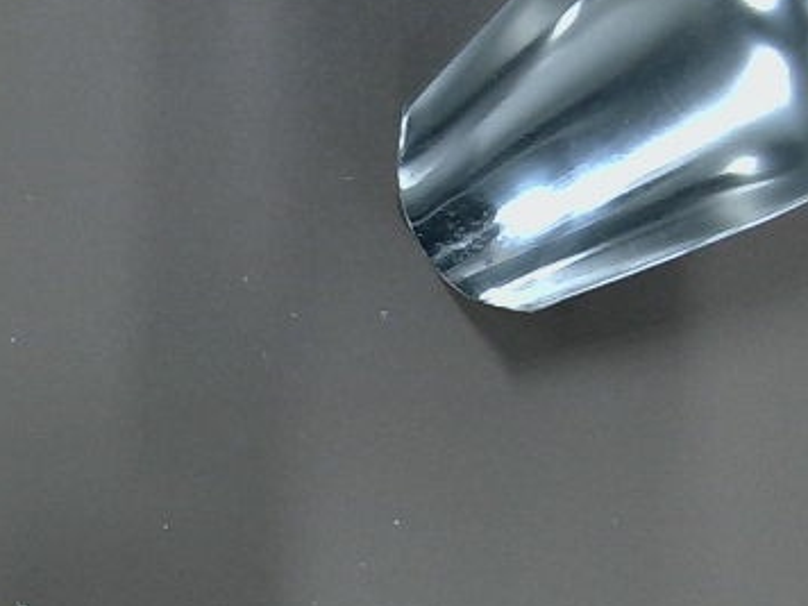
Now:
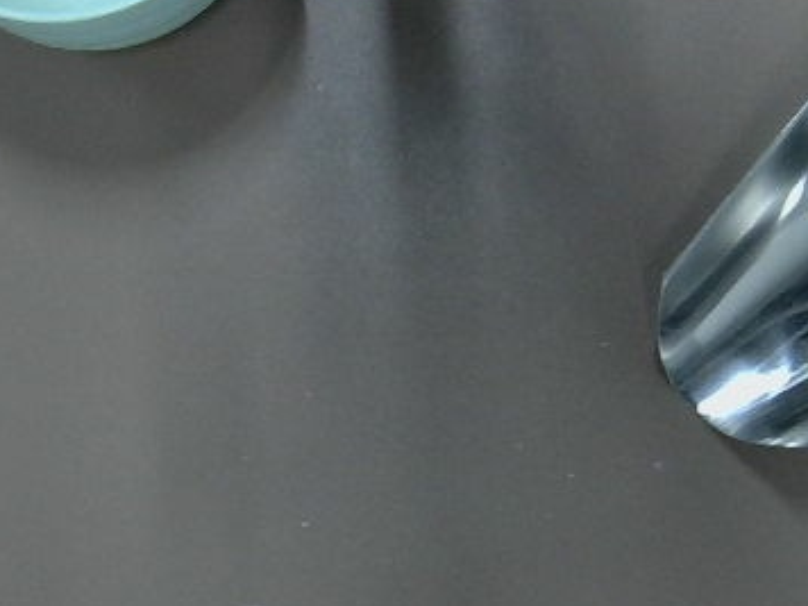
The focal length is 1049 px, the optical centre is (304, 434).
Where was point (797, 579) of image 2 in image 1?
[498, 442]
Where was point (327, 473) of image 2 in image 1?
[41, 286]
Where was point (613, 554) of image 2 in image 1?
[322, 400]
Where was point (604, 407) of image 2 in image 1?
[335, 246]
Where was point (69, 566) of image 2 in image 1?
out of view
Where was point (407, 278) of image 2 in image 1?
[146, 79]
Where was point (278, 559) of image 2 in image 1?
out of view
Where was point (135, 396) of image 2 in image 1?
out of view
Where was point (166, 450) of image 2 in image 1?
out of view
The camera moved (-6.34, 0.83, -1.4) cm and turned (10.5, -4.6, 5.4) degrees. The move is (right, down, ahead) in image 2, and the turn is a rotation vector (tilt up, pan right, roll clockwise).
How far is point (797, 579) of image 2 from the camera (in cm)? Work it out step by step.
Match in image 1: (498, 442)
Lens distortion: small
With the camera's turn undone = (498, 442) rotated by (-10.5, 4.6, -5.4) degrees = (600, 615)
Shift in x = 600 - 797 = -197 px
Pixels from centre = 600 - 304 = 296 px
Depth = (focal length · move right - pixels from centre · move ahead) / shift = (1049 · (-6.34) - 296 · (-1.4)) / (-197) = (-6650.66 - (-414.4)) / (-197) = -6236.26 / (-197) = 31.7 cm
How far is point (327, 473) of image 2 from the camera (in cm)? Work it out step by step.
Match in image 1: (41, 286)
Lens distortion: small
With the camera's turn undone = (41, 286) rotated by (-10.5, 4.6, -5.4) degrees = (127, 501)
Shift in x = 127 - 327 = -200 px
Pixels from centre = 127 - 304 = -177 px
Depth = (focal length · move right - pixels from centre · move ahead) / shift = (1049 · (-6.34) - (-177) · (-1.4)) / (-200) = (-6650.66 - 247.8) / (-200) = -6898.46 / (-200) = 34.5 cm
